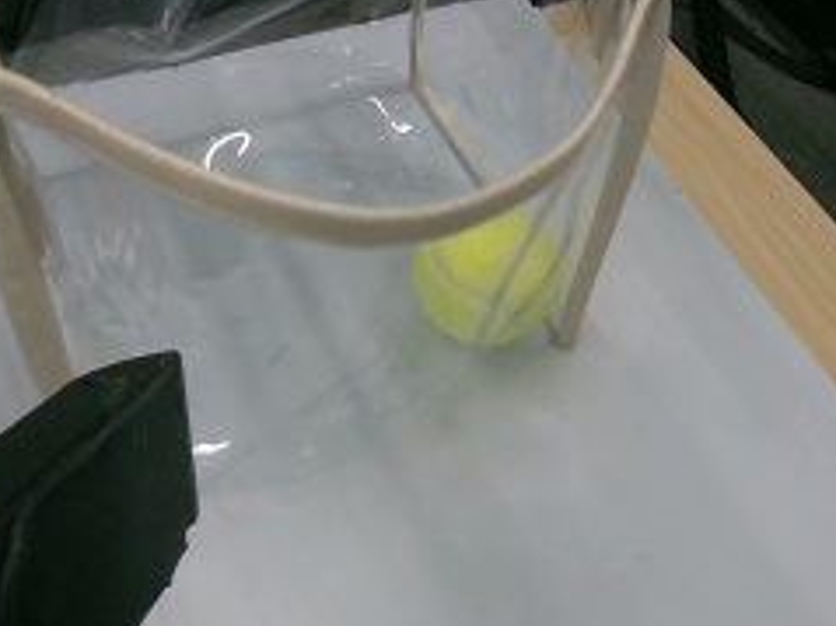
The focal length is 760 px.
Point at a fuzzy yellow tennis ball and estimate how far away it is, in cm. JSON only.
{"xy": [484, 271], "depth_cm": 32.6}
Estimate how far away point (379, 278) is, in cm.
39.8
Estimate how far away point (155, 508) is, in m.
0.080
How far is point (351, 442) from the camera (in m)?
0.348
